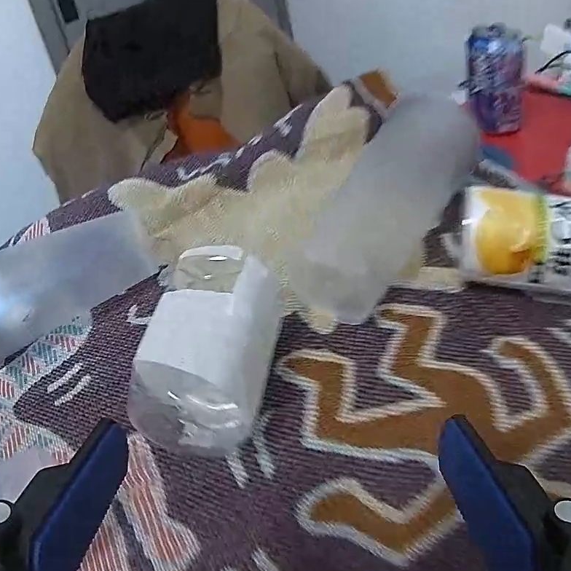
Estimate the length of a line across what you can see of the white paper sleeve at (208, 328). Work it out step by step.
Physical size ~ 6.7 cm
Endpoints: (153, 315), (275, 344)
Apparent size = sqrt((275 - 153)**2 + (344 - 315)**2) = 125 px
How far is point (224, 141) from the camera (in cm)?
80.7
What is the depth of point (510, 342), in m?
0.243
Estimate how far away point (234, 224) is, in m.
0.369
